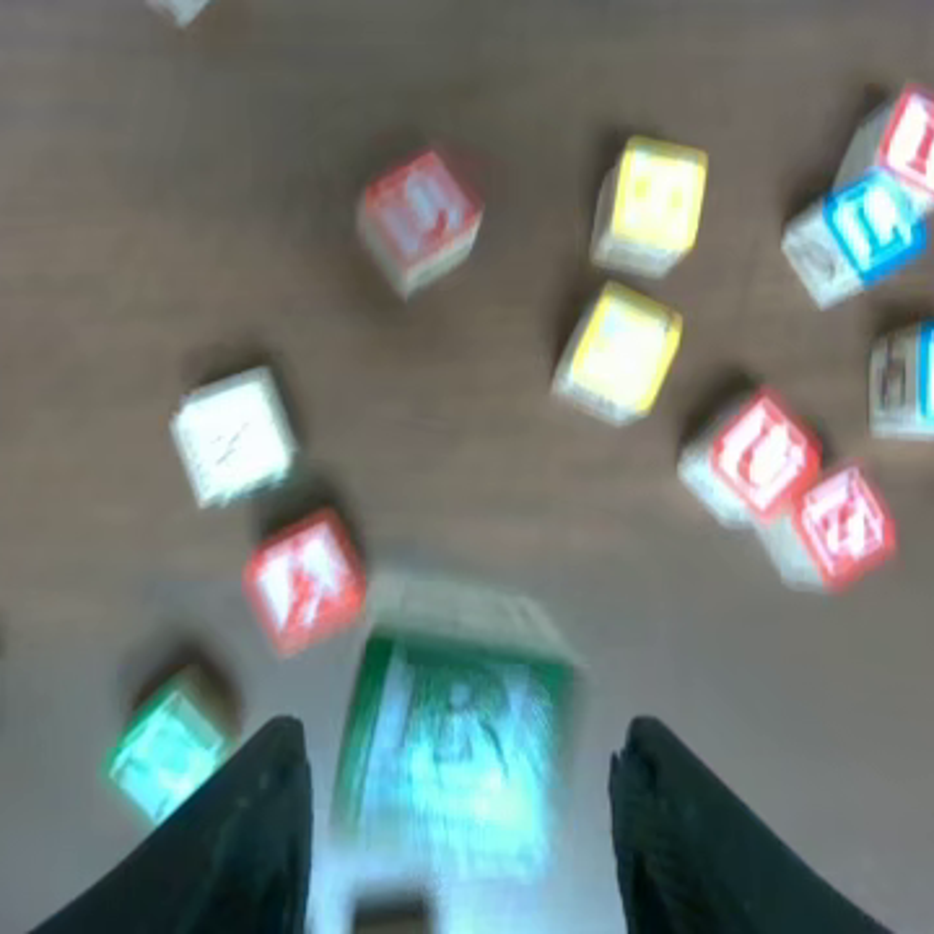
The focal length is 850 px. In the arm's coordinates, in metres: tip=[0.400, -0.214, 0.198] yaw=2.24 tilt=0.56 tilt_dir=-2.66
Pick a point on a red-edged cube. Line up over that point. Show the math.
Red-edged cube: at (307, 585)
Going straight down, the gripper lands at: (382, 618)
Offset right in the image: about -0.024 m
Offset up in the image: about 0.013 m
Image right, in the arm's axes = (cos(yaw), sin(yaw)) = (cos(2.24), sin(2.24)) = (-0.620, 0.784)
Image up, in the arm's axes = (-sin(yaw), cos(yaw)) = (-0.784, -0.620)
Move = offset right * image right + offset up * image up = -0.024 * (-0.620, 0.784) + 0.013 * (-0.784, -0.620) = (0.005, -0.027) m
Goal = tip + move = (0.400, -0.214) + (0.005, -0.027) = (0.405, -0.241) m
Distance to move = sqrt(0.005^2 + (-0.027)^2) = 0.027 m
Lined up before the move (within 0.02 m)? 0.027 >= 0.02, so no
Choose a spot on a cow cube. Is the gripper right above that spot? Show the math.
Cow cube: at (232, 431)
Going straight down, the gripper lands at: (382, 618)
Offset right in the image: about -0.049 m
Offset up in the image: about 0.060 m
Image right, in the arm's axes = (cos(yaw), sin(yaw)) = (cos(2.24), sin(2.24)) = (-0.620, 0.784)
Image up, in the arm's axes = (-sin(yaw), cos(yaw)) = (-0.784, -0.620)
Move = offset right * image right + offset up * image up = -0.049 * (-0.620, 0.784) + 0.060 * (-0.784, -0.620) = (-0.017, -0.076) m
Goal = tip + move = (0.400, -0.214) + (-0.017, -0.076) = (0.383, -0.290) m
Distance to move = sqrt((-0.017)^2 + (-0.076)^2) = 0.078 m
Lined up (within 0.02 m)? 0.078 >= 0.02, so no
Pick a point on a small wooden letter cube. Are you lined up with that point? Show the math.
Small wooden letter cube: at (623, 346)
Going straight down, the gripper lands at: (382, 618)
Offset right in the image: about 0.076 m
Offset up in the image: about 0.091 m
Image right, in the arm's axes = (cos(yaw), sin(yaw)) = (cos(2.24), sin(2.24)) = (-0.620, 0.784)
Image up, in the arm's axes = (-sin(yaw), cos(yaw)) = (-0.784, -0.620)
Move = offset right * image right + offset up * image up = 0.076 * (-0.620, 0.784) + 0.091 * (-0.784, -0.620) = (-0.118, 0.003) m
Goal = tip + move = (0.400, -0.214) + (-0.118, 0.003) = (0.282, -0.211) m
Distance to move = sqrt((-0.118)^2 + 0.003^2) = 0.118 m
Lined up (within 0.02 m)? 0.118 >= 0.02, so no
